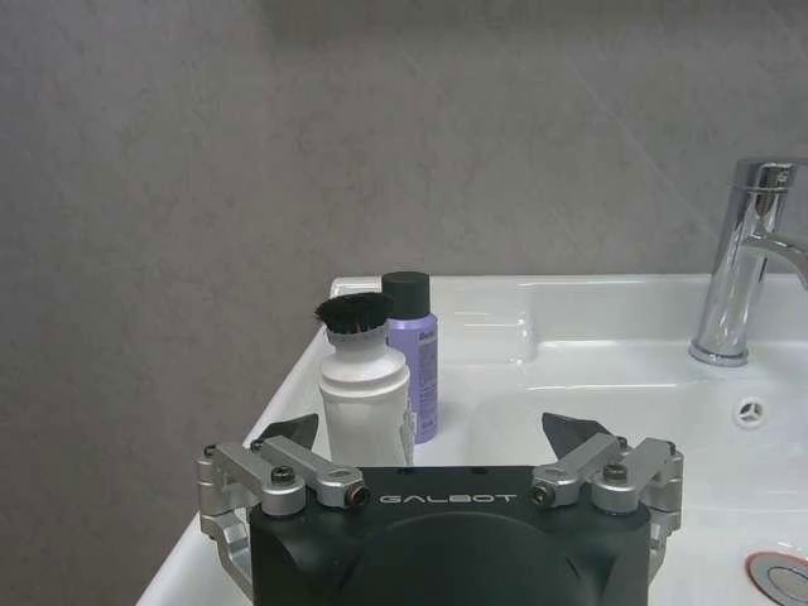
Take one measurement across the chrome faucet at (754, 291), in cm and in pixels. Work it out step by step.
Actual span: about 18.9 cm
Edge pixels: (736, 366), (789, 156)
Span in the image = sqrt((789 - 736)^2 + (366 - 156)^2) = 217 px
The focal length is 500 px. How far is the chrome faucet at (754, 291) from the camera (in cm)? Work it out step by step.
Depth = focal length * actual span / span in the image = 500 * 18.9 / 217 = 43.5 cm
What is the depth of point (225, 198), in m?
0.528
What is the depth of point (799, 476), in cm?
41.2
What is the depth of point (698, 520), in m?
0.416
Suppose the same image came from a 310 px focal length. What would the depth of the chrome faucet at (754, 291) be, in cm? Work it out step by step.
Depth = focal length * actual span / span in the image = 310 * 18.9 / 217 = 27.0 cm
